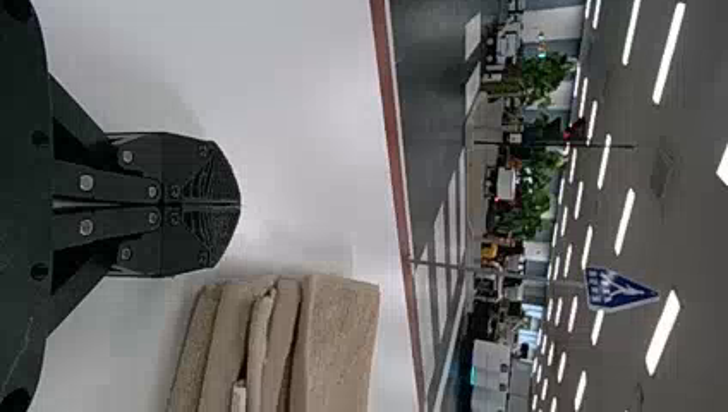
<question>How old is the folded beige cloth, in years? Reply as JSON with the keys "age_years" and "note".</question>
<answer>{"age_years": null, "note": "The cloth's age can't be told from the photo."}</answer>
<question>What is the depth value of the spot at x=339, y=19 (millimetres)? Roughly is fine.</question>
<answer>327mm</answer>
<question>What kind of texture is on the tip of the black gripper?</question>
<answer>The tip of the gripper has fine ridges on it.</answer>
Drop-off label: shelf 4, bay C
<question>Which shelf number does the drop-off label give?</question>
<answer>Shelf 4</answer>
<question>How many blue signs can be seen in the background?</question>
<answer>There is one blue sign.</answer>
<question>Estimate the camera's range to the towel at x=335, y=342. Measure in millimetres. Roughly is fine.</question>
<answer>304mm</answer>
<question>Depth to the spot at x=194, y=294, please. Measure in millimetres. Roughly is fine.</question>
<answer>231mm</answer>
